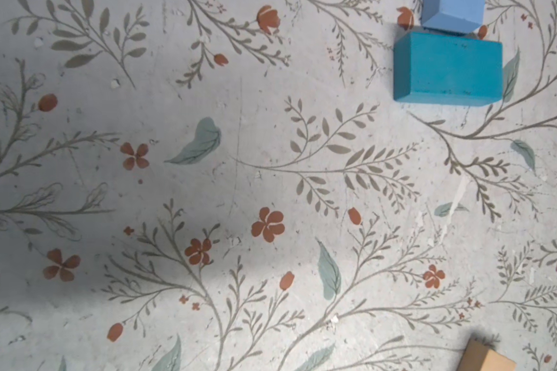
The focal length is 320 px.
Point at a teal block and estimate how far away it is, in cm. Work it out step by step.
Location: (446, 69)
Edge pixels: (393, 66), (502, 71)
Span in pixels = √((502 - 393)² + (71 - 66)²) = 109 px
Physical span ≈ 6.1 cm
Depth = focal length × physical span / span in pixels = 320 × 6.1 / 109 = 17.9 cm
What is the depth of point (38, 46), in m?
0.131
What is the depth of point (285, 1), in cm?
15.6
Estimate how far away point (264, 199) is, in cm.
16.0
